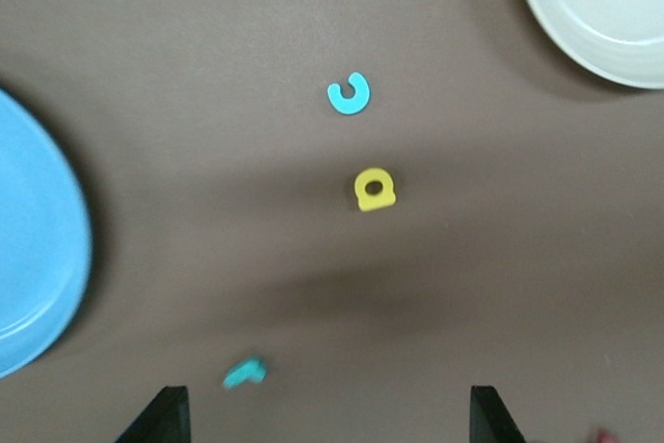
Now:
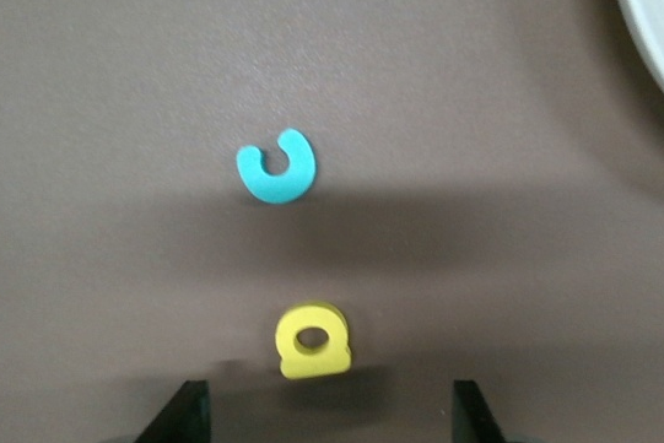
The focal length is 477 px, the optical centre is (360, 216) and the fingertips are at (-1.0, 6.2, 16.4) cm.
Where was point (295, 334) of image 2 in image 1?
[364, 186]
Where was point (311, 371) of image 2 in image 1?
[374, 205]
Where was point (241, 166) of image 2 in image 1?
[330, 95]
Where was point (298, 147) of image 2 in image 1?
[360, 82]
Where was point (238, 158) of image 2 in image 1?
[328, 91]
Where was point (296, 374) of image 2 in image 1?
[366, 208]
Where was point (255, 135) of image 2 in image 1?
[334, 77]
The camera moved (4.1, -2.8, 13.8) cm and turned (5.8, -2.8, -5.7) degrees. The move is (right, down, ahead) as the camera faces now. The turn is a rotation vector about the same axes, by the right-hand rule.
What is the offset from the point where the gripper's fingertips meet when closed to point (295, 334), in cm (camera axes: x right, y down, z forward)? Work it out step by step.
Match in image 1: (364, 186)
Lens distortion: small
Without the rotation = (364, 186) rotated by (-5.8, 2.8, 5.7) degrees = (388, 236)
Shift in y = 236 - 334 = -98 px
Pixels from centre = 236 - 216 = 20 px
Depth = (focal length × move down - pixels from centre × move ahead) / shift = (477 × (-2.8) - 20 × 13.8) / (-98) = (-1335.6 - 276) / (-98) = -1611.6 / (-98) = 16.4 cm
Right of the camera = (x - centre x) × depth / focal length = (295 - 360) × 16.4 / 477 = -2.2 cm
Down from the camera = (y - centre y) × depth / focal length = (334 - 216) × 16.4 / 477 = 4.1 cm
Offset = (right, down, depth) - fingertips = (-2.2, 4.1, 16.4) - (-1.0, 6.2, 16.4) = (-1.2, -2.1, 0.0) cm
Between the fingers? no
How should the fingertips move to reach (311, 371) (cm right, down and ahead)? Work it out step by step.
Match in image 1: (374, 205)
Lens distortion: small
Without the rotation = (374, 205) rotated by (-5.8, 2.8, 5.7) degrees = (396, 256)
Shift in y = 256 - 371 = -115 px
Pixels from centre = 256 - 216 = 40 px
Depth = (focal length × move down - pixels from centre × move ahead) / shift = (477 × (-2.8) - 40 × 13.8) / (-115) = (-1335.6 - 552) / (-115) = -1887.6 / (-115) = 16.4 cm
Right of the camera = (x - centre x) × depth / focal length = (311 - 360) × 16.4 / 477 = -1.7 cm
Down from the camera = (y - centre y) × depth / focal length = (371 - 216) × 16.4 / 477 = 5.3 cm
Offset = (right, down, depth) - fingertips = (-1.7, 5.3, 16.4) - (-1.0, 6.2, 16.4) = (-0.7, -0.9, 0.0) cm
Between the fingers? yes
